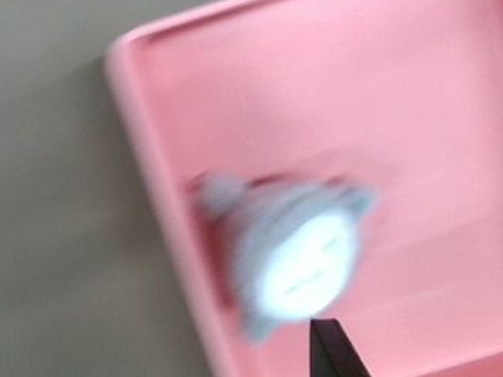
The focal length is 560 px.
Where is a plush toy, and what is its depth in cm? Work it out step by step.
Position in the image: (289, 232)
Edge pixels: (277, 325), (287, 180)
Apparent span = sqrt((287 - 277)**2 + (325 - 180)**2) = 145 px
True span ~ 8.4 cm
Depth = focal length * true span / apparent span = 560 * 8.4 / 145 = 32.4 cm
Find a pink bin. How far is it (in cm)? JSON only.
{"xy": [450, 68], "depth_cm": 36.0}
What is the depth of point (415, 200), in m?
0.38
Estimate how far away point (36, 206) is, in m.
0.38
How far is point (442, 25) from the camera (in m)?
0.35
